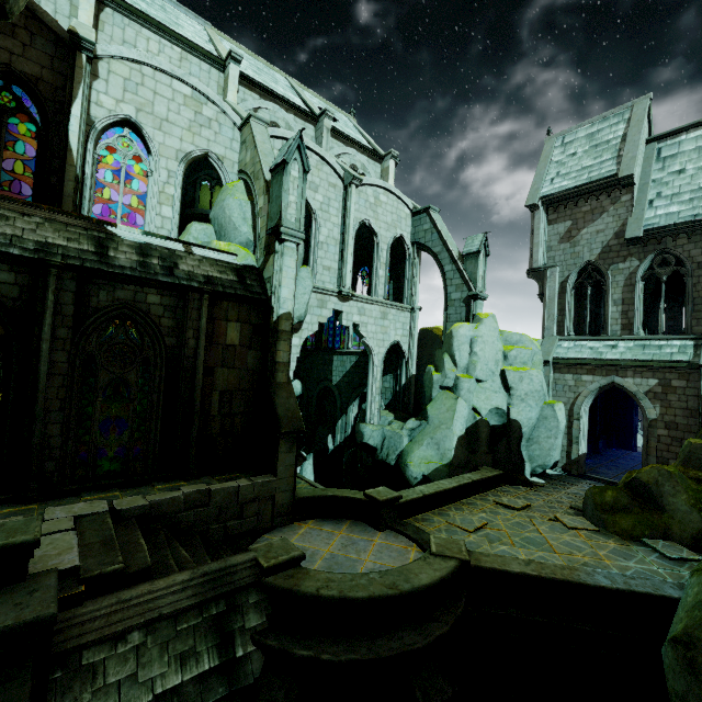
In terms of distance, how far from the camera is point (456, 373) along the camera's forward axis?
58.9 ft

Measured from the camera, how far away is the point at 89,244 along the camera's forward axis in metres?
9.60

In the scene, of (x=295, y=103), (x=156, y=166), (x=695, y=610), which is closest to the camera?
(x=695, y=610)

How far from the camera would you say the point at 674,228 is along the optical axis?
17.0 m

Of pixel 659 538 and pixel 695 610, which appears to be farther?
pixel 659 538

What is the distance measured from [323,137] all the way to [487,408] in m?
18.5

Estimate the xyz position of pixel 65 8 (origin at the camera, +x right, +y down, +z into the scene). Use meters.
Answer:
(-11.70, -14.03, 14.37)

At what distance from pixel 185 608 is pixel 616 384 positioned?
2041cm

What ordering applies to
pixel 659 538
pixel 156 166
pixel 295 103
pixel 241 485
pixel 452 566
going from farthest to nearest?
pixel 295 103 > pixel 156 166 > pixel 659 538 > pixel 241 485 > pixel 452 566

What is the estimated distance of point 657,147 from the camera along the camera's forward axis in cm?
1948

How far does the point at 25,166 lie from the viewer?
21578mm

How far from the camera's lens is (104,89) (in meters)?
12.5

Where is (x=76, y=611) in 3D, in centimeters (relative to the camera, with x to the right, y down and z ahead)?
(-430, 407, 549)

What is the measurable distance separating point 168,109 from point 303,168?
650 cm

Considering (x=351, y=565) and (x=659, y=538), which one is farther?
(x=659, y=538)

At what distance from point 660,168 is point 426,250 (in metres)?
12.8

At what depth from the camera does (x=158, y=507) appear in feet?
29.0

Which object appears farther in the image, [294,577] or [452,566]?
[452,566]

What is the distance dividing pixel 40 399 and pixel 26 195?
2311cm

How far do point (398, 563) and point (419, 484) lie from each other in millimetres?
7876

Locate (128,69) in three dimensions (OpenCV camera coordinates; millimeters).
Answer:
(-8187, -10370, 12938)

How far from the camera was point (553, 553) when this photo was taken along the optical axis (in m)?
10.4

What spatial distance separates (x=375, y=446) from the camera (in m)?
20.1
